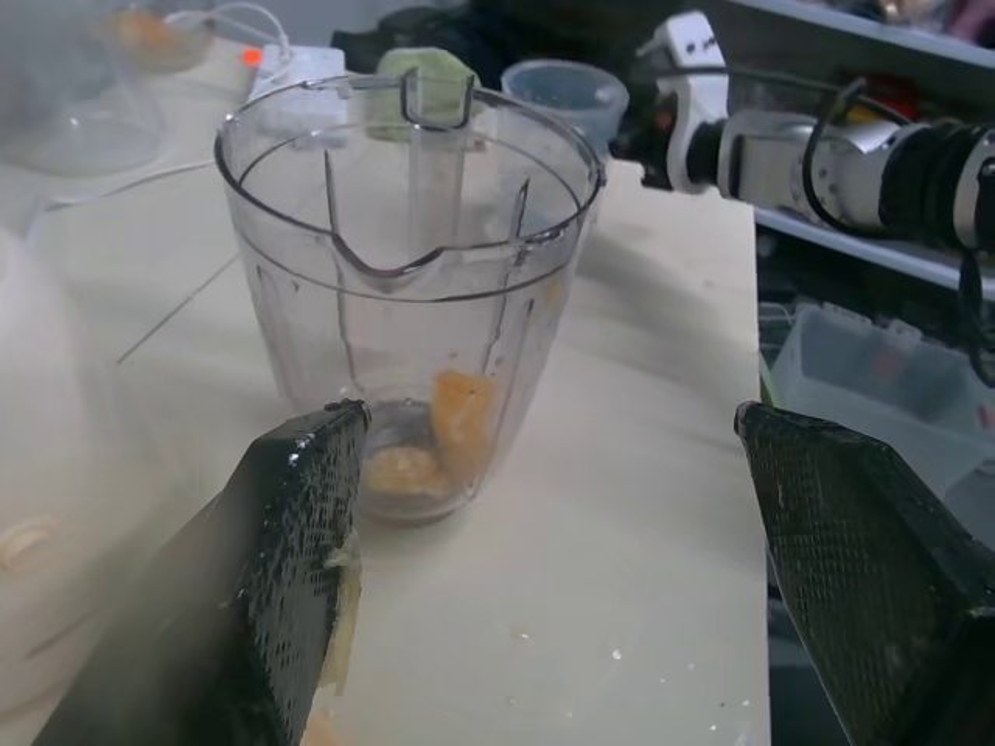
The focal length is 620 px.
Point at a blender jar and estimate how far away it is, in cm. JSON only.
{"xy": [409, 209], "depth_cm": 28.0}
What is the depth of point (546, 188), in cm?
24.1
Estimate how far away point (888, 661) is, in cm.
6.3
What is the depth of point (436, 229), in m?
0.287
